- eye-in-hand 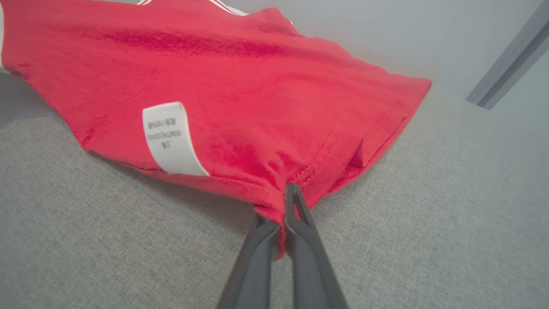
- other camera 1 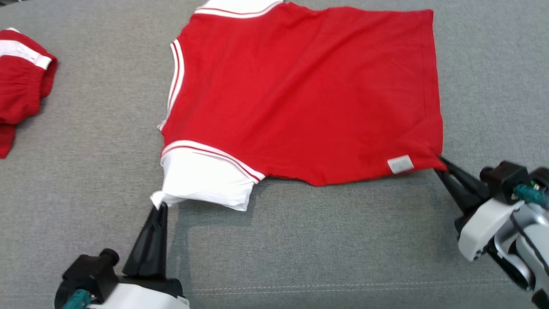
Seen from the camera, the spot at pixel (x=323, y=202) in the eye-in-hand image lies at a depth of 0.16 meters.
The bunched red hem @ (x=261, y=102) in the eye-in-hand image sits 0.22 meters from the camera.
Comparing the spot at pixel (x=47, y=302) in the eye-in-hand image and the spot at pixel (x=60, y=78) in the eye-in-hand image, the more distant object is the spot at pixel (x=60, y=78) in the eye-in-hand image.
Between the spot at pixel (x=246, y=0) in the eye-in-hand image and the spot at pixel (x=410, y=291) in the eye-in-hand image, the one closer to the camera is the spot at pixel (x=410, y=291) in the eye-in-hand image.
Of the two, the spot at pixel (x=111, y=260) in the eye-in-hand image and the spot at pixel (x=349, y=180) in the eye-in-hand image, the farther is the spot at pixel (x=349, y=180) in the eye-in-hand image.
